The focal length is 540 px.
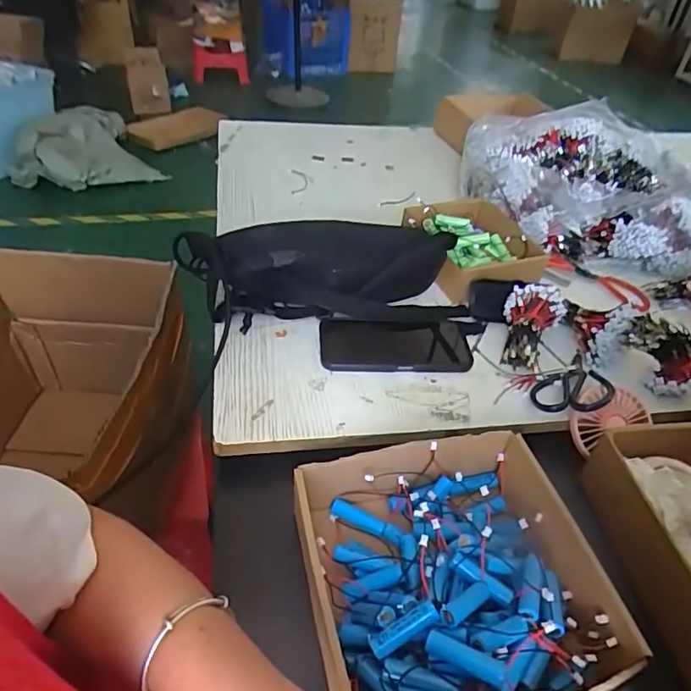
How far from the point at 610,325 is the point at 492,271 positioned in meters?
0.147

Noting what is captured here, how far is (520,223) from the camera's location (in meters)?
0.772

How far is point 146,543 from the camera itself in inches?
13.59

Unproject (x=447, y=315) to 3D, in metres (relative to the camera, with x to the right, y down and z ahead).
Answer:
(0.128, -0.038, 0.673)

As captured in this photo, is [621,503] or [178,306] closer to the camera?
[621,503]

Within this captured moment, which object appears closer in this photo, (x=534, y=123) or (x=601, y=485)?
(x=601, y=485)

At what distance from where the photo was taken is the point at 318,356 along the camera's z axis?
23.39 inches

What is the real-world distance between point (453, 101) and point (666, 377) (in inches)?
30.89

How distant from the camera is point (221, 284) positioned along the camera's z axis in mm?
618

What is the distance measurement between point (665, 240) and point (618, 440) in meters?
0.415

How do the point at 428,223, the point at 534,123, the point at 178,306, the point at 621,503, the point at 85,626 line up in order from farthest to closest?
the point at 534,123 → the point at 428,223 → the point at 178,306 → the point at 621,503 → the point at 85,626

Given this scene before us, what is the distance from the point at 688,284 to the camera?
706 millimetres

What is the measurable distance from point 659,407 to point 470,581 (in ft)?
1.123

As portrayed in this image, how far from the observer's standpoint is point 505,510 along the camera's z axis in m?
0.492

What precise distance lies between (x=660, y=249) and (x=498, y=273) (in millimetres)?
263

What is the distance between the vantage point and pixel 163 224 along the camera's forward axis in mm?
2571

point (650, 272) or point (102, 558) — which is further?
point (650, 272)

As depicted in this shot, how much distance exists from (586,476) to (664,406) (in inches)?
6.11

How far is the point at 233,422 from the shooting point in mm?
504

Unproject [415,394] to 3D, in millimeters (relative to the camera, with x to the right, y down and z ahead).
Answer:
(73, 51, 564)

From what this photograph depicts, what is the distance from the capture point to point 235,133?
1.073 m

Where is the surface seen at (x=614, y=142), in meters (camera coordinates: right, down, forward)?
(0.440, -0.332, 0.879)

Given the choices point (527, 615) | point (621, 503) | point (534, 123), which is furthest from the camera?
point (534, 123)
